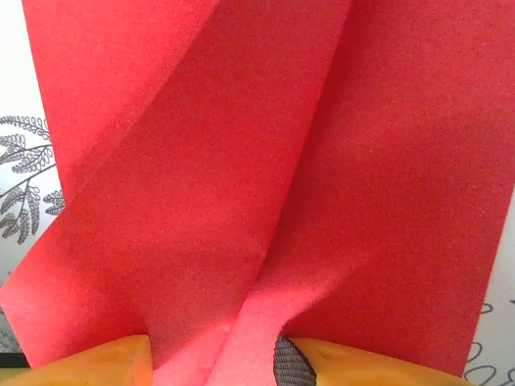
**Question:** how much to move the arm left or right and up or down so it lines up with the red paper located at (x=304, y=172)
Answer in a sentence.
**Answer:** Move 1.5 cm to the right and 4.6 cm up.

